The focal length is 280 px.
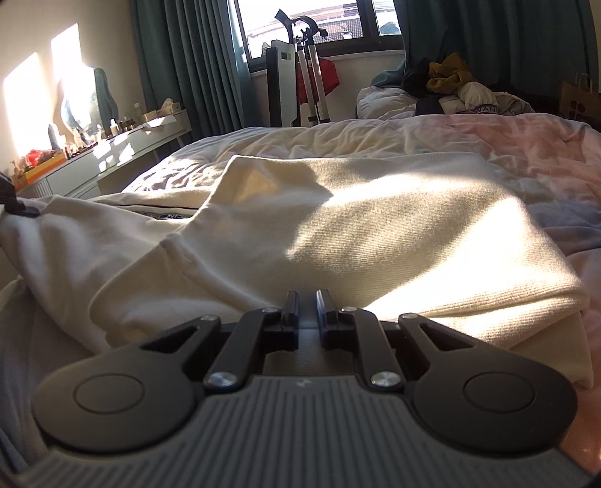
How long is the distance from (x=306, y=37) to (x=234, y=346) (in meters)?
1.369

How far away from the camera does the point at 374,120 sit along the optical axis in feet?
1.797

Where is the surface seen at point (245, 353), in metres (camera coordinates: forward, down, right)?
(0.068, 0.031, -0.016)

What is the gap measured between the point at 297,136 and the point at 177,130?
4.486 feet

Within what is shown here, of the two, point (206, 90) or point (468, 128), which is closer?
point (468, 128)

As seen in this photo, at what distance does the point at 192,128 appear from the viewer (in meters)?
1.751

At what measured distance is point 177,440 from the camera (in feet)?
0.119

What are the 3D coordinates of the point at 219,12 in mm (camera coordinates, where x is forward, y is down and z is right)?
(1266, -1366, -535)

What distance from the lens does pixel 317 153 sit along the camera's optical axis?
1.632 ft

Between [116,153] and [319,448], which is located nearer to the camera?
[319,448]

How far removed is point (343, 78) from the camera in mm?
1438

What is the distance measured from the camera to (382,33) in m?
1.339

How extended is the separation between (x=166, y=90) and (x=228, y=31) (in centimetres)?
64.5

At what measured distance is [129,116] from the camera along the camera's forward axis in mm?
1503

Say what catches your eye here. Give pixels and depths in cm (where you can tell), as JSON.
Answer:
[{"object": "cream-white sweatshirt", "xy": [338, 233]}, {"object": "bed", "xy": [526, 150], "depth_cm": 34.7}]

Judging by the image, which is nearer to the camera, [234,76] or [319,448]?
[319,448]

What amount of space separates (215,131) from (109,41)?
1123mm

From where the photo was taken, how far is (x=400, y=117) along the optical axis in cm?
95.9
